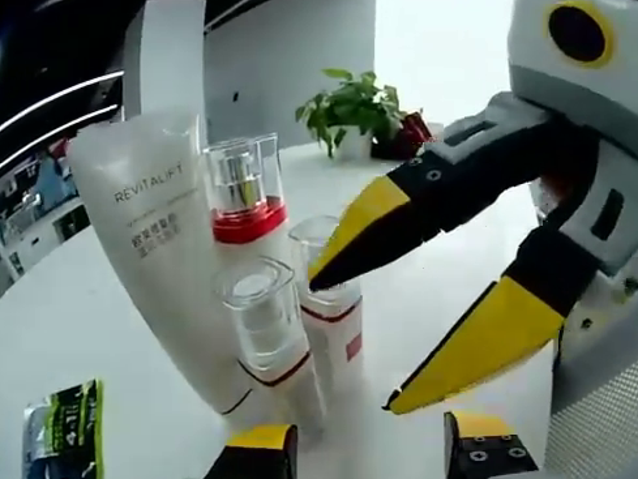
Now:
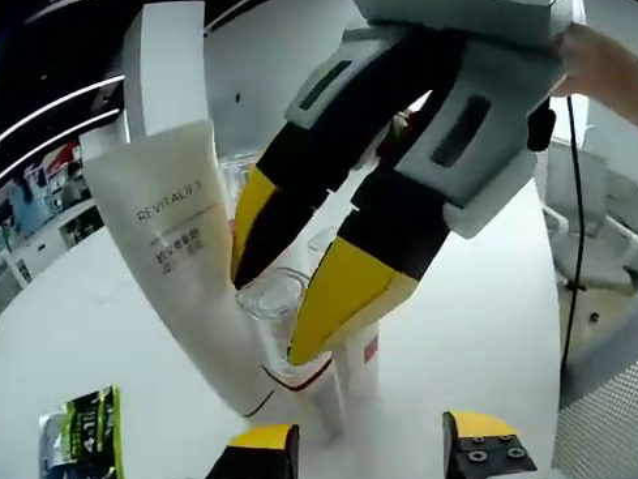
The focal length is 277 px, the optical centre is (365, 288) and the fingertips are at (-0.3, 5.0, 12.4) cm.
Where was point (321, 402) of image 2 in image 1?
[299, 399]
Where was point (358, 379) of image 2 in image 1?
[341, 376]
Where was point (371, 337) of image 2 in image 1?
[353, 333]
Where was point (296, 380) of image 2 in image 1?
[271, 374]
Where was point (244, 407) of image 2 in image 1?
[222, 404]
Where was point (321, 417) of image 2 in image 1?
[299, 414]
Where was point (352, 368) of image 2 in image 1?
[334, 365]
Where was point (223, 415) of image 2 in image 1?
[201, 412]
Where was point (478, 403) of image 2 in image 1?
[468, 404]
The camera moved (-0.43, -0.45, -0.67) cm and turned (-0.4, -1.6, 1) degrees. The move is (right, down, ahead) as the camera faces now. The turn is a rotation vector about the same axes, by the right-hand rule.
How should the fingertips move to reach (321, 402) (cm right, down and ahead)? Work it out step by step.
Match in image 1: (299, 399)
Lens distortion: too large to triangulate
Estimated depth ≈ 13.7 cm
Right of the camera ≈ -2.3 cm
Down from the camera ≈ 6.0 cm
Offset = (right, down, depth) − fingertips = (-2.3, 6.0, 13.7) − (-0.3, 5.0, 12.4) = (-2.0, 1.0, 1.3) cm
If I closed now, would that point be between the fingertips? maybe
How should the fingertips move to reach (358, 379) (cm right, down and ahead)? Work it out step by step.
Match in image 1: (341, 376)
Lens distortion: small
Without the rotation = (341, 376) rotated by (0.4, 1.6, -1) degrees = (350, 374)
Parallax in x = 350 − 358 = -8 px, too small to triangulate
Estimated depth ≈ 17.7 cm
Right of the camera ≈ -0.5 cm
Down from the camera ≈ 6.0 cm
Offset = (right, down, depth) − fingertips = (-0.5, 6.0, 17.7) − (-0.3, 5.0, 12.4) = (-0.2, 1.0, 5.3) cm
If I closed now, would that point be between the fingertips? no
